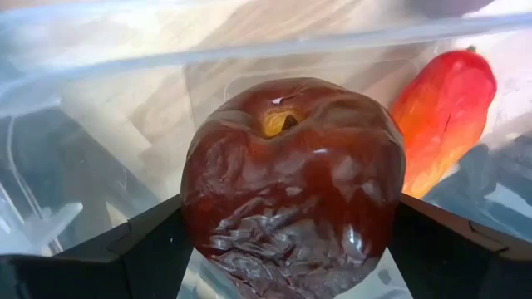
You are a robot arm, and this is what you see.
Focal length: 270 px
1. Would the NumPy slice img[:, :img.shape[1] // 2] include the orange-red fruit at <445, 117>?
no
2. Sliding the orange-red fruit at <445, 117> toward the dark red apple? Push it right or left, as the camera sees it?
left
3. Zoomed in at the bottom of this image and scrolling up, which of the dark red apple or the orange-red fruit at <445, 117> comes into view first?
the dark red apple
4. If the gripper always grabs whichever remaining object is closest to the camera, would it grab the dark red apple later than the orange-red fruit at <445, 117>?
no
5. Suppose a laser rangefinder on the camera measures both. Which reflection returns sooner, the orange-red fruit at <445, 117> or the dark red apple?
the dark red apple
